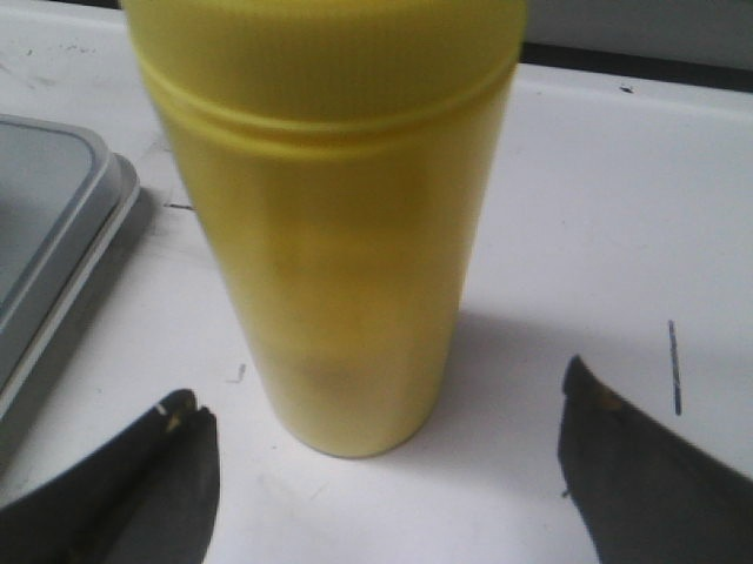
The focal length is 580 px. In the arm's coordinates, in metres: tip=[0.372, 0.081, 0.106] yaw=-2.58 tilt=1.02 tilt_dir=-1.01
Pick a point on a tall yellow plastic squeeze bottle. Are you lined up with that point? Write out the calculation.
Tall yellow plastic squeeze bottle: at (331, 123)
Going straight down, the gripper lands at: (389, 531)
Gap right in the picture ~ -0.007 m
Gap up in the picture ~ 0.017 m
Picture right, in the arm's axes = (cos(yaw), sin(yaw)) = (cos(-2.58), sin(-2.58)) = (-0.846, -0.533)
Picture up, in the arm's axes = (-sin(yaw), cos(yaw)) = (0.533, -0.846)
Move = gap right * picture right + gap up * picture up = -0.007 * (-0.846, -0.533) + 0.017 * (0.533, -0.846) = (0.015, -0.011) m
Goal = tip + move = (0.372, 0.081) + (0.015, -0.011) = (0.387, 0.070) m
Length of the move = sqrt(0.015**2 + (-0.011)**2) = 0.019 m
Lined up (within 0.02 m)? 0.019 < 0.02, so yes
